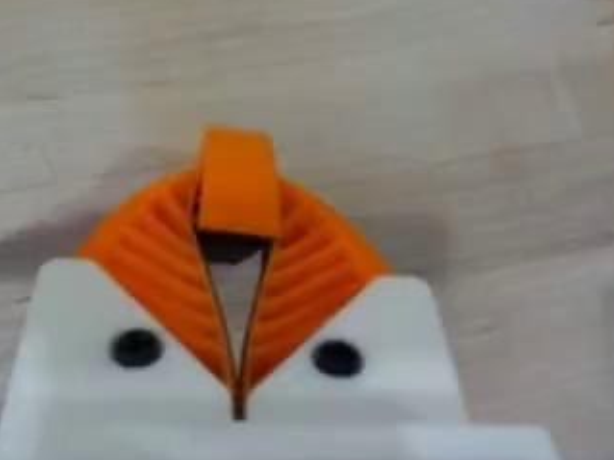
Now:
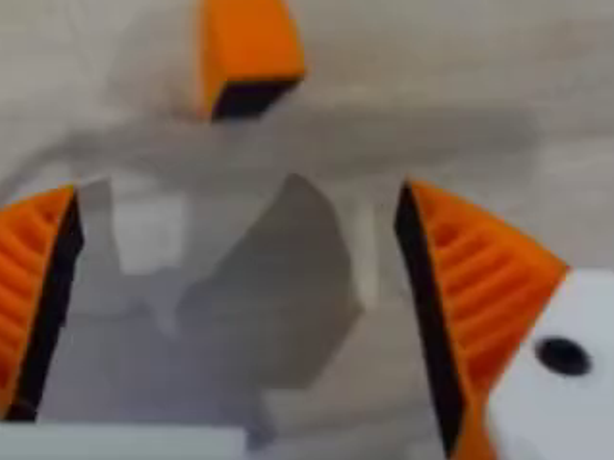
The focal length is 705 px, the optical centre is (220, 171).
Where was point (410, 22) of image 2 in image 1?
[374, 151]
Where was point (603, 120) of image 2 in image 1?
[556, 238]
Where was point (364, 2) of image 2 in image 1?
[330, 134]
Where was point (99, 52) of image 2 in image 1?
[75, 191]
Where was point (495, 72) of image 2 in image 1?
[455, 196]
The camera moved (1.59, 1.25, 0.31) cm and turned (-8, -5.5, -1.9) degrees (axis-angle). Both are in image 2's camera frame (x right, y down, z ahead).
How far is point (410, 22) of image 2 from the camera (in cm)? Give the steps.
In image 1: (374, 151)
Lens distortion: small
Without the rotation = (374, 151) rotated by (8, 5.5, 1.9) degrees = (452, 56)
Disparity in x = 452 - 410 = 42 px
Pixels from centre = 452 - 220 = 232 px
Depth = (focal length * move right - pixels from centre * move ahead) / disparity = (705 * 1.59 - 232 * 0.31) / 42 = (1120.95 - 71.92) / 42 = 1049.03 / 42 = 25.0 cm
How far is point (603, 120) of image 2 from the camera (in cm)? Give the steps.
In image 1: (556, 238)
Lens distortion: small
Without the rotation = (556, 238) rotated by (8, 5.5, 1.9) degrees = (641, 153)
Disparity in x = 641 - 603 = 38 px
Pixels from centre = 641 - 220 = 421 px
Depth = (focal length * move right - pixels from centre * move ahead) / disparity = (705 * 1.59 - 421 * 0.31) / 38 = (1120.95 - 130.51) / 38 = 990.44 / 38 = 26.1 cm
